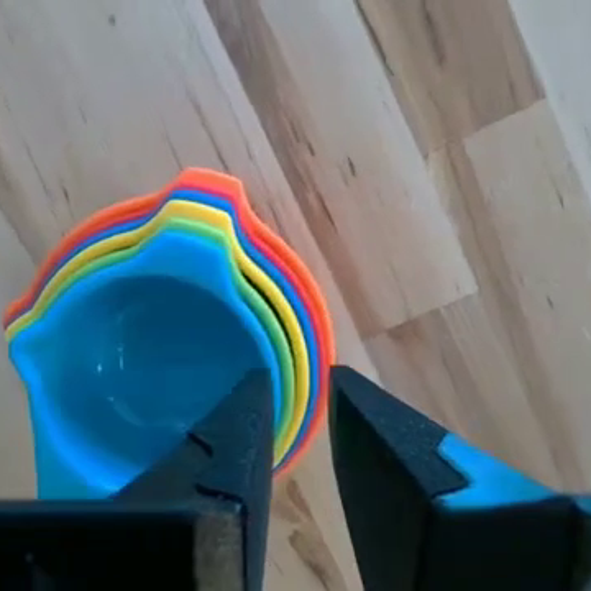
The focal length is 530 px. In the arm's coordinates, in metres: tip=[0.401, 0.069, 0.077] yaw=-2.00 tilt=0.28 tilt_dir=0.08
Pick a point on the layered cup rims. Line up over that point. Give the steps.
Layered cup rims: at (293, 370)
Where the gripper would land: (310, 364)
Offset right in the image: about -0.004 m
Offset up in the image: about -0.002 m
Image right, in the arm's axes = (cos(yaw), sin(yaw)) = (cos(-2.00), sin(-2.00)) = (-0.416, -0.909)
Image up, in the arm's axes = (-sin(yaw), cos(yaw)) = (0.909, -0.416)
Move = offset right * image right + offset up * image up = -0.004 * (-0.416, -0.909) + (-0.002) * (0.909, -0.416) = (0.000, 0.004) m
Target = tip + move = (0.401, 0.069) + (0.000, 0.004) = (0.401, 0.073) m
Length of the move = sqrt(0.000^2 + 0.004^2) = 0.004 m
Already lined up (within 0.02 m)? 0.004 < 0.02, so yes
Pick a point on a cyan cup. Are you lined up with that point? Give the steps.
Cyan cup: at (130, 378)
Where the gripper would land: (310, 364)
Offset right in the image: about -0.047 m
Offset up in the image: about -0.006 m
Image right, in the arm's axes = (cos(yaw), sin(yaw)) = (cos(-2.00), sin(-2.00)) = (-0.416, -0.909)
Image up, in the arm's axes = (-sin(yaw), cos(yaw)) = (0.909, -0.416)
Move = offset right * image right + offset up * image up = -0.047 * (-0.416, -0.909) + (-0.006) * (0.909, -0.416) = (0.014, 0.045) m
Target = tip + move = (0.401, 0.069) + (0.014, 0.045) = (0.415, 0.114) m
Length of the move = sqrt(0.014^2 + 0.045^2) = 0.047 m
Lined up (within 0.02 m)? 0.047 >= 0.02, so no
